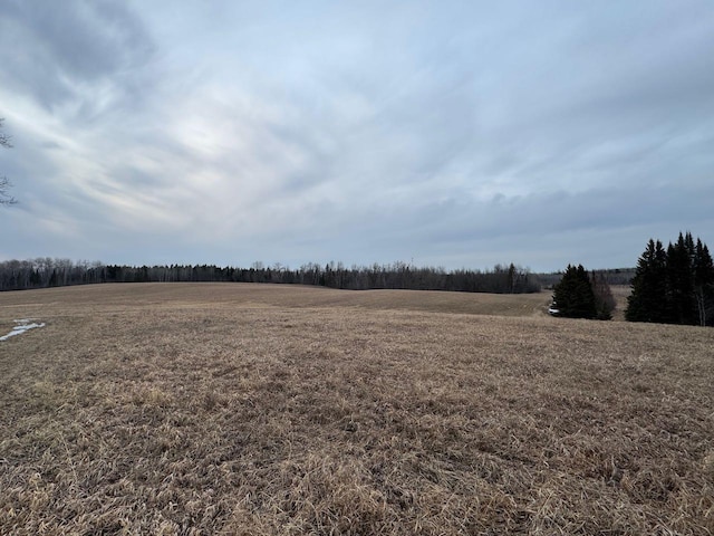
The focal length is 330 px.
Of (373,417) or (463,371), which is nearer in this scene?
(373,417)

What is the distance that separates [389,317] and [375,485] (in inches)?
622

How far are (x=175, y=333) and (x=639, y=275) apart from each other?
46538 millimetres

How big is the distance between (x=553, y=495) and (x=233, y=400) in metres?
4.98

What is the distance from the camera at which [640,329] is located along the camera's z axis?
576 inches

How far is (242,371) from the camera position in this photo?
7719 millimetres

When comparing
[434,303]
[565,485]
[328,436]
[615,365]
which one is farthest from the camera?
[434,303]

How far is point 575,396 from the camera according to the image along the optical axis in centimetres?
620

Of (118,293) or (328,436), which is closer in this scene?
(328,436)

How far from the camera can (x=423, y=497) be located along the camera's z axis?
132 inches

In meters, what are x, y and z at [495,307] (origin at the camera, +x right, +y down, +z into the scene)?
(19.56, 5.58, 46.38)

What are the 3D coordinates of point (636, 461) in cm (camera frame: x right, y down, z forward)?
(337, 233, 396)

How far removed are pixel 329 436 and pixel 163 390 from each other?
3.75m

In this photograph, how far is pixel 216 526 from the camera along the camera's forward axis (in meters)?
3.02

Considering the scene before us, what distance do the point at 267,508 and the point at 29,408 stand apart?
5408 mm

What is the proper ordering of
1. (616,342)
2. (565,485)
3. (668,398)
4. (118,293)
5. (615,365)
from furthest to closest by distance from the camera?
1. (118,293)
2. (616,342)
3. (615,365)
4. (668,398)
5. (565,485)

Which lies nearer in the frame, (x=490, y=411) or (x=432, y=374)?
(x=490, y=411)

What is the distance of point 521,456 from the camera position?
418 centimetres

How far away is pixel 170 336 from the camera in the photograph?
12.6 metres

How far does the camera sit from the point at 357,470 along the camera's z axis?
382 centimetres

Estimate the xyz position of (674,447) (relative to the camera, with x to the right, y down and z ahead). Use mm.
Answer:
(4206, 2373, 4363)

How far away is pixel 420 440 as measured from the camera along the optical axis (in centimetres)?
456

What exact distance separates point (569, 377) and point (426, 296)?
46316mm
